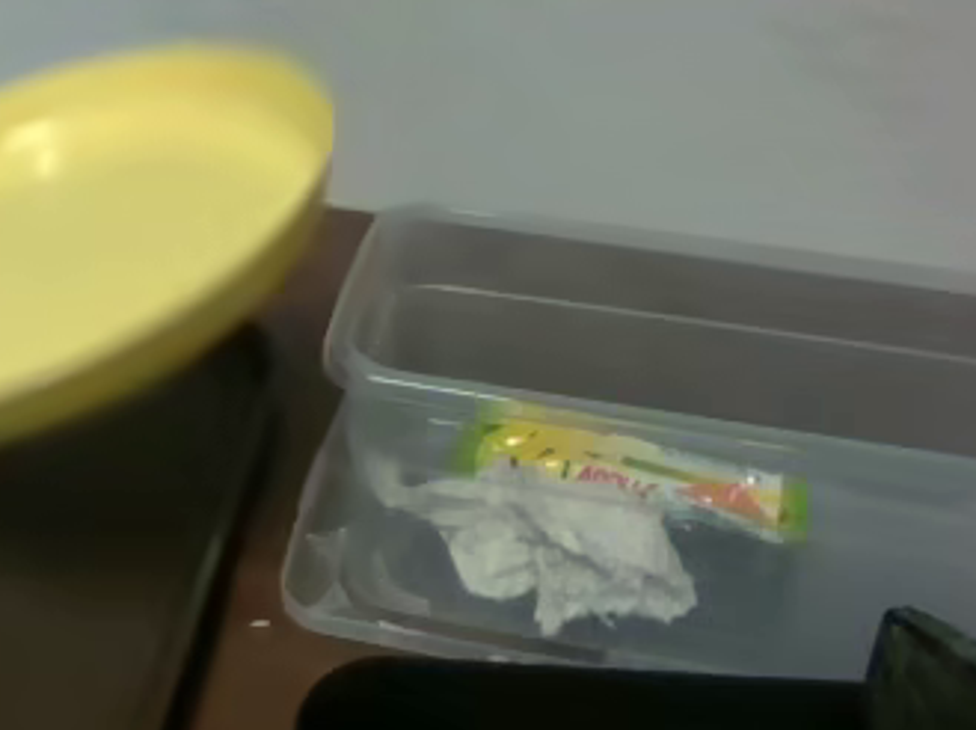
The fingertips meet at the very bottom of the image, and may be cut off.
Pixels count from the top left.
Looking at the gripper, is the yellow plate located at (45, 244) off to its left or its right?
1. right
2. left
2. left
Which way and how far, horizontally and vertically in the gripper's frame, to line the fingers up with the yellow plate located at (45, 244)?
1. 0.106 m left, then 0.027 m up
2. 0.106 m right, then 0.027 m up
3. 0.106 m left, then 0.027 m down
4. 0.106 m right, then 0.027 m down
3. 0.106 m left, then 0.027 m down
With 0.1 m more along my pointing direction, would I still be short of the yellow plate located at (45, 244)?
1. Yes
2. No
1. Yes
